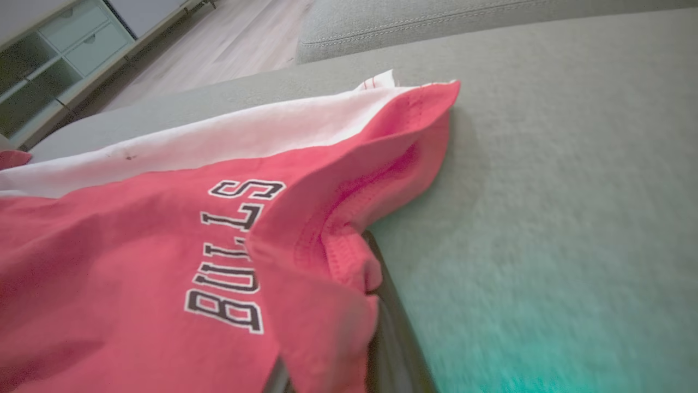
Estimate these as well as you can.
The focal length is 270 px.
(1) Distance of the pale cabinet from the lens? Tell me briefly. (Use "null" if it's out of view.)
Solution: Approximately 136.5 cm.
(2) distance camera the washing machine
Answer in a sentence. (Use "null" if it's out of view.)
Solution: null
